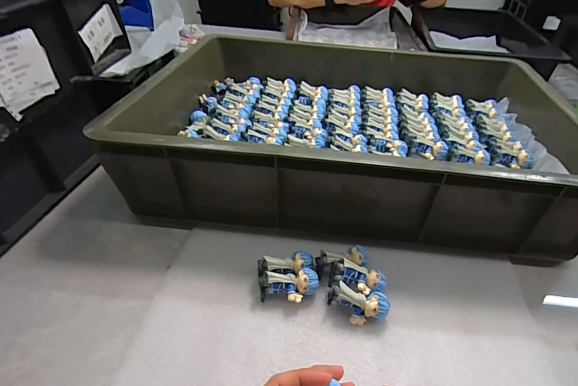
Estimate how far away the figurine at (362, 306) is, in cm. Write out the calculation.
Endpoints: (326, 296), (388, 313)
Actual size ~ 6.6 cm
Size in the image = sqrt((388 - 326)**2 + (313 - 296)**2) = 64 px
Focal length ~ 330 px
Depth = focal length * actual size / size in the image = 330 * 6.6 / 64 = 34.0 cm
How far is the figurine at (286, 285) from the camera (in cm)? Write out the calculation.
Endpoints: (259, 289), (319, 284)
Actual size ~ 6.4 cm
Size in the image = sqrt((319 - 259)**2 + (289 - 284)**2) = 60 px
Depth = focal length * actual size / size in the image = 330 * 6.4 / 60 = 35.2 cm
